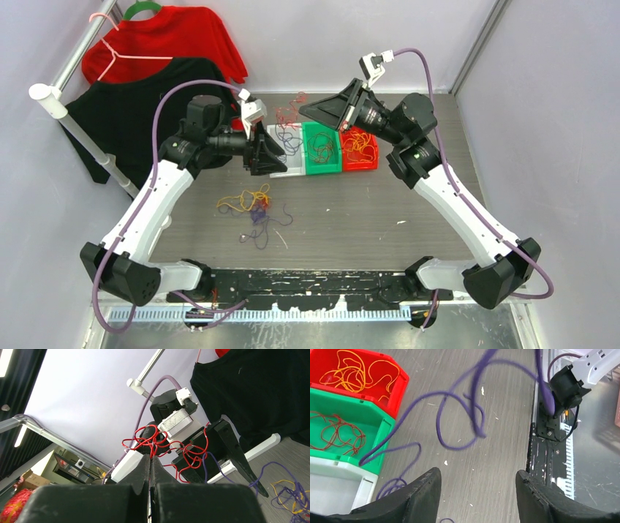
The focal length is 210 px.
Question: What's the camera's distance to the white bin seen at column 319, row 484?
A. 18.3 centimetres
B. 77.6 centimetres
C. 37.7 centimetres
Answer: C

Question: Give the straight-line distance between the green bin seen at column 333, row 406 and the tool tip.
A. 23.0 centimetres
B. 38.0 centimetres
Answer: B

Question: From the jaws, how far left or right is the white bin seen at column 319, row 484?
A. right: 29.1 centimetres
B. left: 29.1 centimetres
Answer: B

